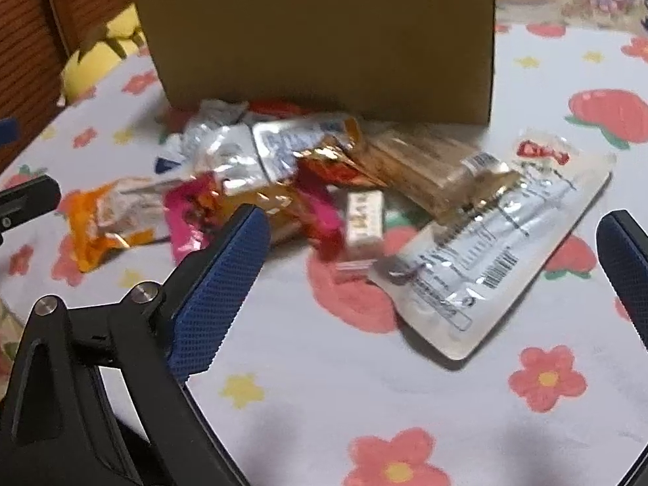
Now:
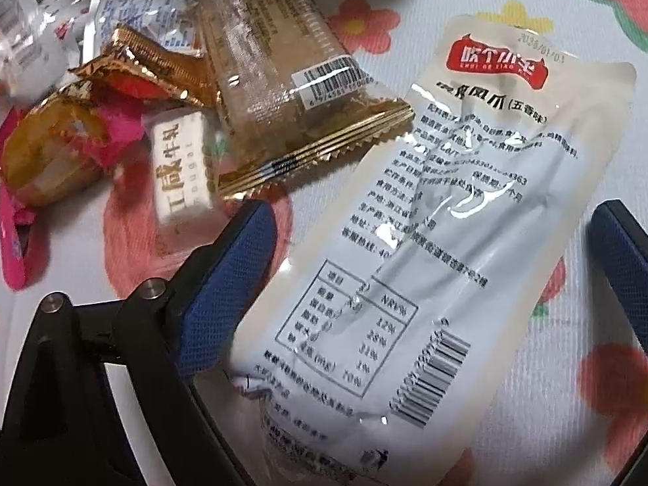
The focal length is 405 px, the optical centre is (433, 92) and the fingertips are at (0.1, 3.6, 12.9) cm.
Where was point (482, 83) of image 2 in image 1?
[534, 161]
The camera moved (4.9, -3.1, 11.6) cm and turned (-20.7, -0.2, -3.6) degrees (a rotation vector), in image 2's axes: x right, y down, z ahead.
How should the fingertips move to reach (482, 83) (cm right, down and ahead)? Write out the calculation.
Match in image 1: (534, 161)
Lens distortion: too large to triangulate
Depth ~ 14.3 cm
Right of the camera = (x - centre x) * depth / focal length = (482 - 433) * 14.3 / 405 = 1.7 cm
Down from the camera = (y - centre y) * depth / focal length = (83 - 92) * 14.3 / 405 = -0.3 cm
From the fingertips = (right, down, depth) - fingertips = (1.7, -0.3, 14.3) - (0.1, 3.6, 12.9) = (1.6, -3.9, 1.4) cm
Between the fingers? no
